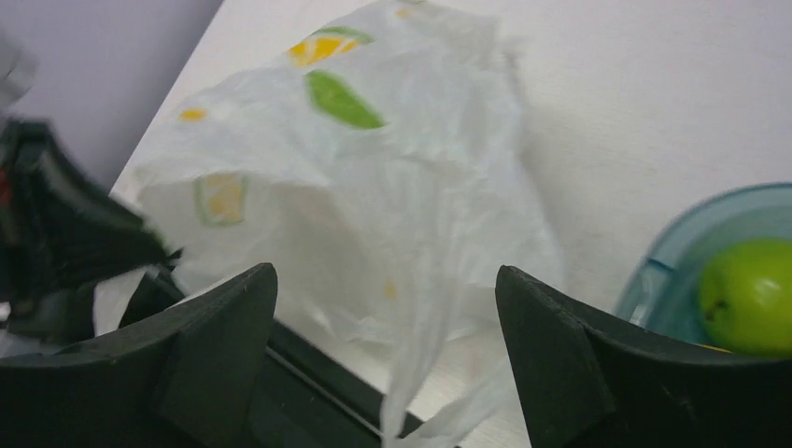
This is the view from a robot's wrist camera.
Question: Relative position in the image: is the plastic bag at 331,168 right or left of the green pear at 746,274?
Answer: Left

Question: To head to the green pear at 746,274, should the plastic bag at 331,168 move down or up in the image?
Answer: Down

